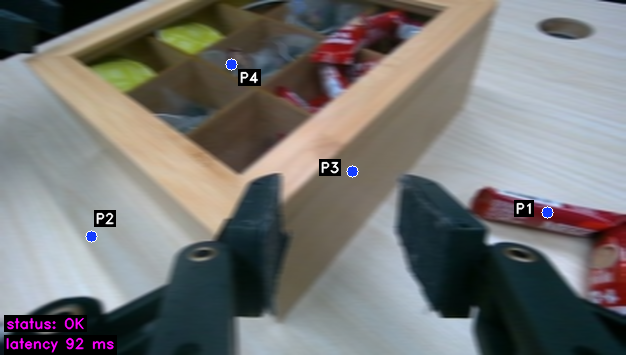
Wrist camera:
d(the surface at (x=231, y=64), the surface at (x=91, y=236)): 16 centimetres
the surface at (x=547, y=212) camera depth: 18 centimetres
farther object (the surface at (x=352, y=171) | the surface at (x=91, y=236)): the surface at (x=91, y=236)
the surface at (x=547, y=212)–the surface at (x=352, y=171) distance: 12 centimetres
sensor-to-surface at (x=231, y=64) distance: 22 centimetres
